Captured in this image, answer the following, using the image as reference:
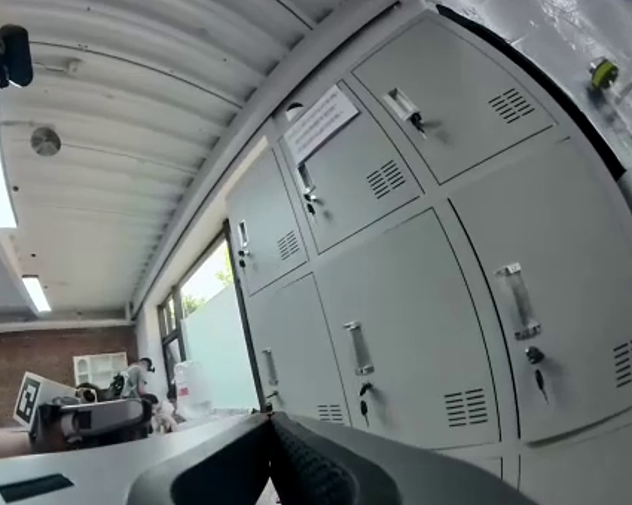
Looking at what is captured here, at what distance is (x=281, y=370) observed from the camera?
553 mm

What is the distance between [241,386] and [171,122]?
2318mm

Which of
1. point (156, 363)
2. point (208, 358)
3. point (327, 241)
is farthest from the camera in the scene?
point (156, 363)

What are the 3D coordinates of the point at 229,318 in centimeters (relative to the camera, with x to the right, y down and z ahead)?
(-83.4, 63.1, 200.2)

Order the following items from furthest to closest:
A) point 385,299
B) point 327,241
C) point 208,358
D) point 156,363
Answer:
point 156,363
point 208,358
point 327,241
point 385,299

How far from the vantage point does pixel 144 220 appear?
2.087 m

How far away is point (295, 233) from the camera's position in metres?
0.610

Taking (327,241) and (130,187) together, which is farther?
(130,187)

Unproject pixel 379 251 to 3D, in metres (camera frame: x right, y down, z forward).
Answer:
(0.128, -0.003, 0.460)

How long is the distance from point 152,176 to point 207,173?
0.533 meters

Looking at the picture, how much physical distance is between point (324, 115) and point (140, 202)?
2165 mm

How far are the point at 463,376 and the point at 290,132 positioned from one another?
0.746 meters

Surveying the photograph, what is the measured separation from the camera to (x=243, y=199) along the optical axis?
792 millimetres

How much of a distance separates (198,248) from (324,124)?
2297mm

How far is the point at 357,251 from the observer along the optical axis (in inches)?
19.30

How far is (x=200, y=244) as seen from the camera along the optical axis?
235.2 cm

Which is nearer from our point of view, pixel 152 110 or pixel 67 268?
pixel 152 110

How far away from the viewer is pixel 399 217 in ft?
1.469

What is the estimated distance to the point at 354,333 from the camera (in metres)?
0.453

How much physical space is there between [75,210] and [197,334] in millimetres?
1978

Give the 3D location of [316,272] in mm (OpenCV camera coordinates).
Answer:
(1, 48, 546)

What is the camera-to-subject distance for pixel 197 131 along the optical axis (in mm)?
1574

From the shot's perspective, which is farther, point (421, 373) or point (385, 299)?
point (385, 299)
